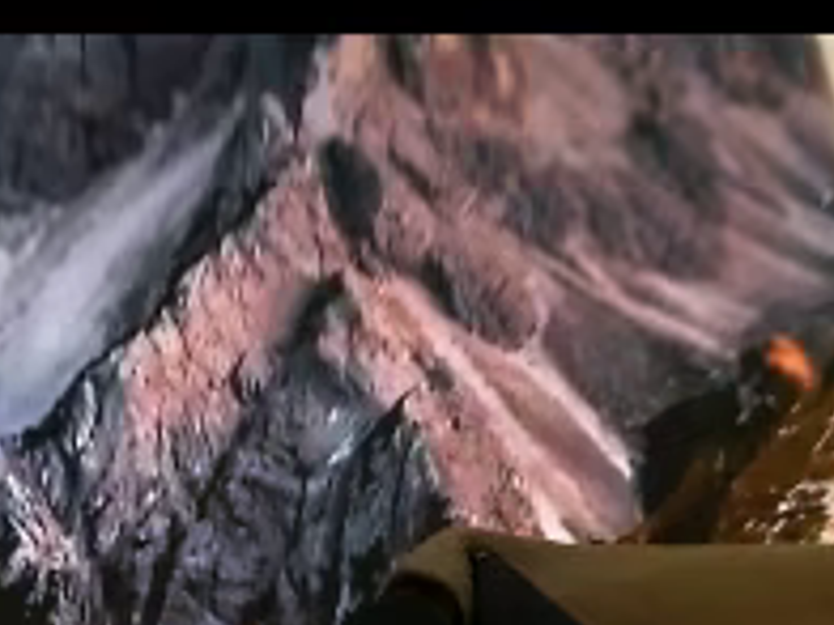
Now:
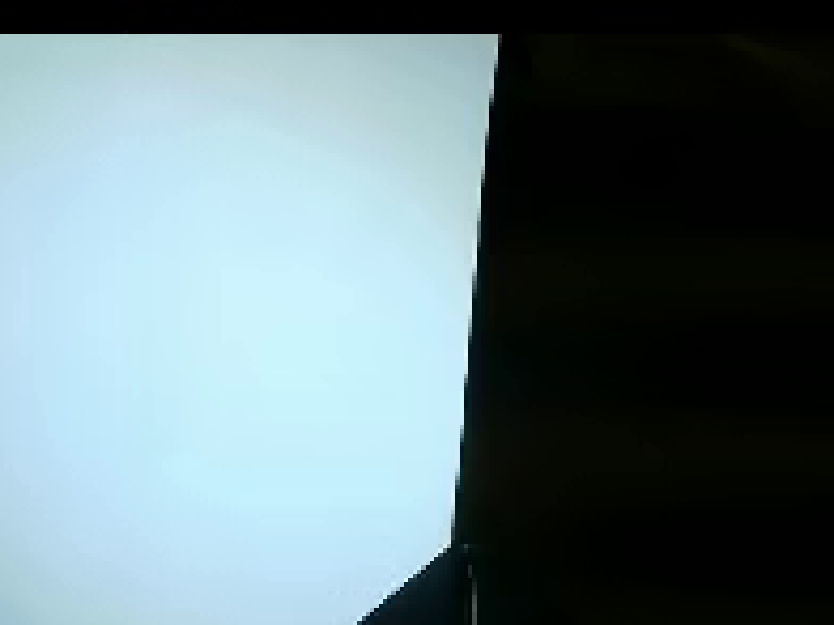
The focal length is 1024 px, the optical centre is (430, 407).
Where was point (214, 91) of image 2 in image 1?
out of view
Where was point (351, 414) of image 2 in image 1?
out of view
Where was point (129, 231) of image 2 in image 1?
out of view
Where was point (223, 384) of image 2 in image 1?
out of view
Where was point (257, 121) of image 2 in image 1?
out of view
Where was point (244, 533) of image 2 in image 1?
out of view
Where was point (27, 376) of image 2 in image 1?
out of view
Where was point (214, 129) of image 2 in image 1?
out of view
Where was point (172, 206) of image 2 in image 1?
out of view
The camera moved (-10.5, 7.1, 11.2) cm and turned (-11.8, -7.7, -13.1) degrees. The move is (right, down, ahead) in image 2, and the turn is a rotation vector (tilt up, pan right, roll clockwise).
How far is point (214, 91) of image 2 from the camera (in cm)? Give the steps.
Same point in image 1: out of view, so can't triangulate
Depth by eye ~ 34.4 cm
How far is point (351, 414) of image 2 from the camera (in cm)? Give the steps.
Same point in image 1: out of view, so can't triangulate
Depth by eye ~ 34.3 cm
